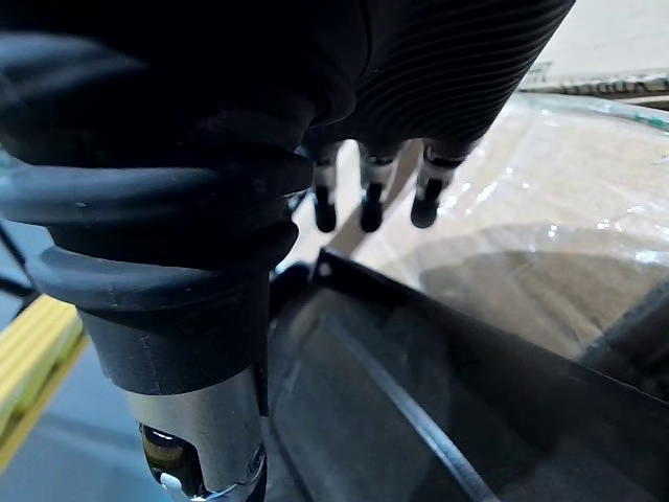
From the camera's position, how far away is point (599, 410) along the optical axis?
5.24 inches

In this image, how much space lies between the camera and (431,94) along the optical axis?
7.0cm

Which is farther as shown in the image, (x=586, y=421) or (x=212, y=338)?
(x=586, y=421)

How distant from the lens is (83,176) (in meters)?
0.046

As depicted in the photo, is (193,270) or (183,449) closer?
(193,270)

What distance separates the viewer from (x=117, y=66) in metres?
0.038

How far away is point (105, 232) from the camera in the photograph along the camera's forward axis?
0.172 feet

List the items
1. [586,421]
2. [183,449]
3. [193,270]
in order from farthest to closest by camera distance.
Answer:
[586,421]
[183,449]
[193,270]

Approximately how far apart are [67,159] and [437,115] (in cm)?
7.6

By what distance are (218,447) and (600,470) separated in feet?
0.486

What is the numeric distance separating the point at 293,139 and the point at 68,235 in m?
0.043

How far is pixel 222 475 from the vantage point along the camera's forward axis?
91mm

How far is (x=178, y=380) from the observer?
0.235ft

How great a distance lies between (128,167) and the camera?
1.82 inches

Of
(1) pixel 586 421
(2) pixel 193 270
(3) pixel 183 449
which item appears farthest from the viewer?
(1) pixel 586 421

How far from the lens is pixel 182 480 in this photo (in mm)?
84

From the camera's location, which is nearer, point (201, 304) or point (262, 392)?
point (201, 304)

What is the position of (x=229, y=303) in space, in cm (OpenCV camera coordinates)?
(-2.1, 0.9, 6.8)

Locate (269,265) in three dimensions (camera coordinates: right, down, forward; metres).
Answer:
(-0.012, 0.000, 0.068)

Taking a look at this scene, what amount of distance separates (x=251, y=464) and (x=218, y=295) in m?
0.066

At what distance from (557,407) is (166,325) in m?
0.162

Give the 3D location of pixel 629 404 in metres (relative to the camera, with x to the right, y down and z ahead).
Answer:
(0.127, 0.059, 0.130)

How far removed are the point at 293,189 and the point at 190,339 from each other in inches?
1.53
